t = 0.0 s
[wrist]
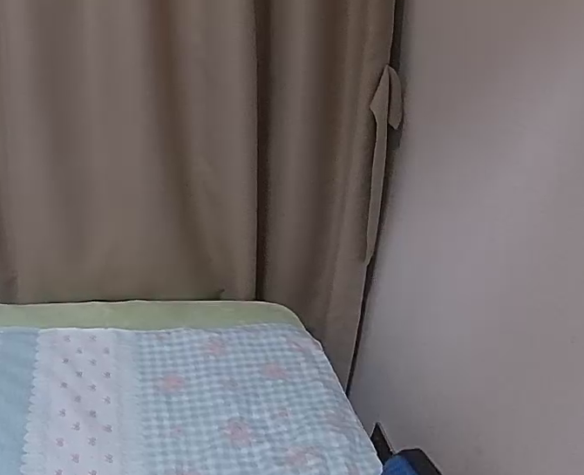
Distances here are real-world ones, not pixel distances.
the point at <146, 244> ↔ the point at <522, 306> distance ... 65.0 cm.
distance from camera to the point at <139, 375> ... 78.1 cm.
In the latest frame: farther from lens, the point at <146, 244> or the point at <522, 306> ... The point at <146, 244>.
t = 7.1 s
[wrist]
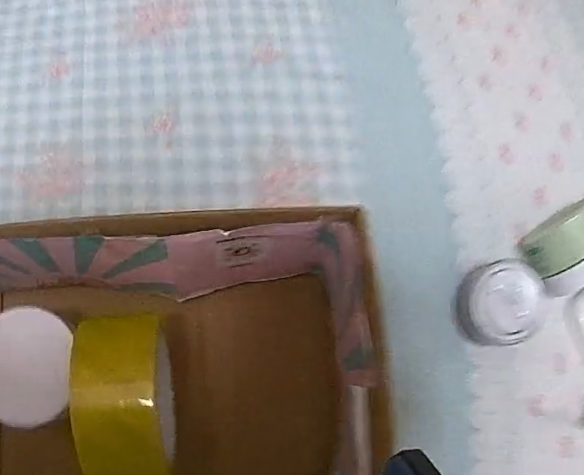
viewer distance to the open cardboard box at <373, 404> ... 23.3 cm.
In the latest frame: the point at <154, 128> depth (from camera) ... 35.6 cm.
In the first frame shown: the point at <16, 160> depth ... 83.3 cm.
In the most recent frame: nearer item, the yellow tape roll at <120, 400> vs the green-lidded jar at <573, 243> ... The yellow tape roll.
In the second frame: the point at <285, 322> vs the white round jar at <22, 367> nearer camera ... The white round jar at <22, 367>.
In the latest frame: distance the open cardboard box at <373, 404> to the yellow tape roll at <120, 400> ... 11.6 cm.
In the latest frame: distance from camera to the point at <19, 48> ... 37.1 cm.
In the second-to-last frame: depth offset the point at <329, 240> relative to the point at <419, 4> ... 25.1 cm.
